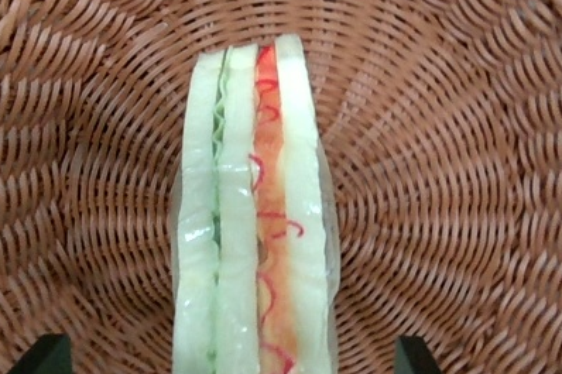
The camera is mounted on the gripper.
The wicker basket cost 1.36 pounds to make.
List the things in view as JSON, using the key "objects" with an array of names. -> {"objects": ["wrapped sandwich", "wicker basket", "gripper fingers"]}
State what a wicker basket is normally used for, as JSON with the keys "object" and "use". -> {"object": "wicker basket", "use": "holding or carrying things"}
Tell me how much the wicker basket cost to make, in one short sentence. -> The wicker basket cost 1.36 pounds to make.
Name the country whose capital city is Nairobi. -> Kenya
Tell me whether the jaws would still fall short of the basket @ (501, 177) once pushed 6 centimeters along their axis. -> yes
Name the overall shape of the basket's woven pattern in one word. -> Circular
